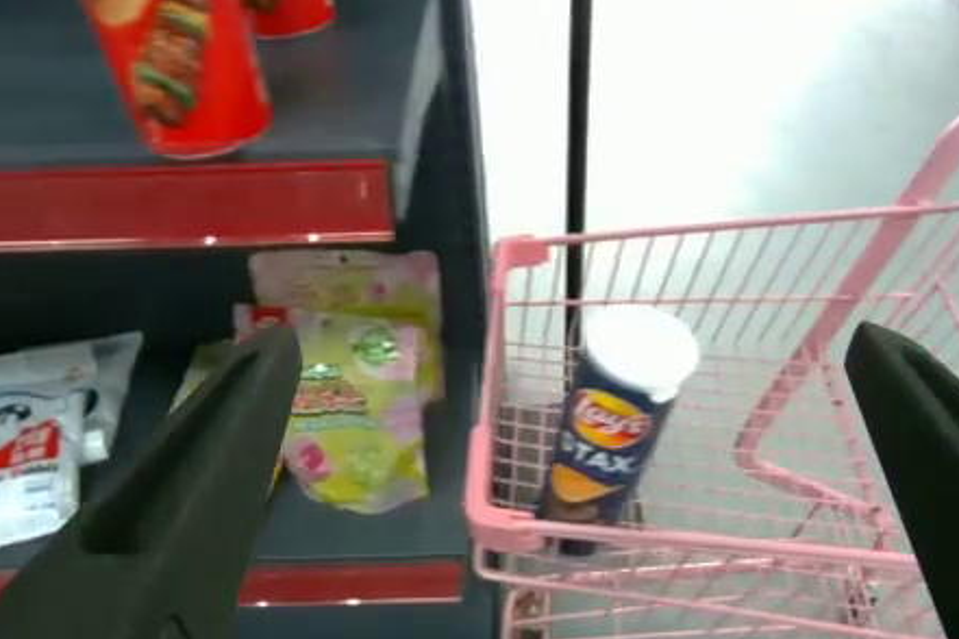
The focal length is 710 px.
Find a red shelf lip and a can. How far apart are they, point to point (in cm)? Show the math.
Red shelf lip: pixel (157, 207), depth ≈ 36.3 cm
Can: pixel (640, 353), depth ≈ 41.3 cm
Difference across the image ≈ 26.5 cm
Depth difference = 41.3 − 36.3 = 5.0 cm
Distance = √(difference across the image² + depth difference²) = √(26.5² + 5.0²) = 27.0 cm
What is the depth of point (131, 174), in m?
0.357
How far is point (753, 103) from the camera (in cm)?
238.1
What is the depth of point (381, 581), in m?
0.669
